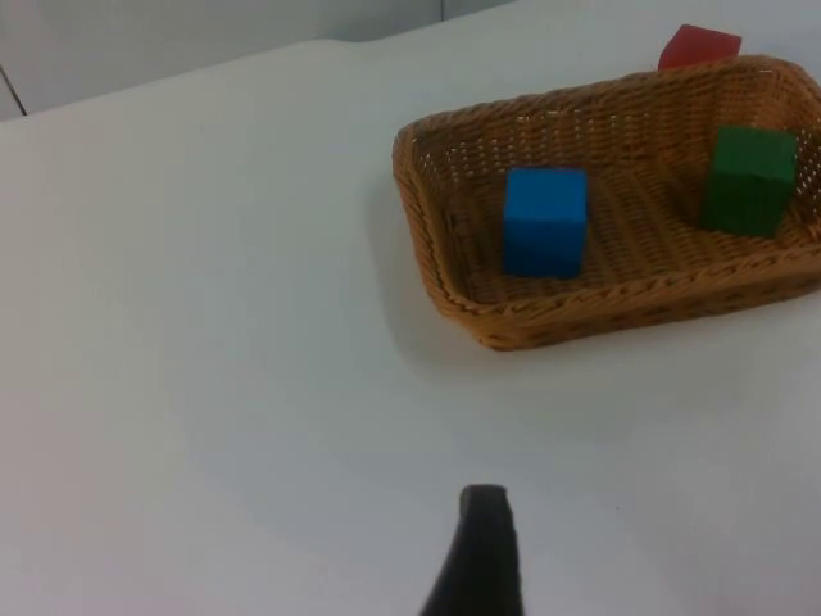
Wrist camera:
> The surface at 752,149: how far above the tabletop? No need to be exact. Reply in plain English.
Its height is 0.06 metres.
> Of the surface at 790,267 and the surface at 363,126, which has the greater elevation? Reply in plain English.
It's the surface at 790,267.
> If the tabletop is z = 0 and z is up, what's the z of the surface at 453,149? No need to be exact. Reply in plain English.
Its height is 0.04 metres.
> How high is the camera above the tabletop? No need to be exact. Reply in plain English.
It's 0.39 metres up.
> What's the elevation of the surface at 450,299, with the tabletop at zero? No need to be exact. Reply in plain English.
Its height is 0.06 metres.
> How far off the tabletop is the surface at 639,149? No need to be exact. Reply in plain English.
Its height is 0.02 metres.
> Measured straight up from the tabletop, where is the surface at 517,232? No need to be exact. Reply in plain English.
Its height is 0.05 metres.
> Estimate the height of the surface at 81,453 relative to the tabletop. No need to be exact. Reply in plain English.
It's 0.00 metres up.
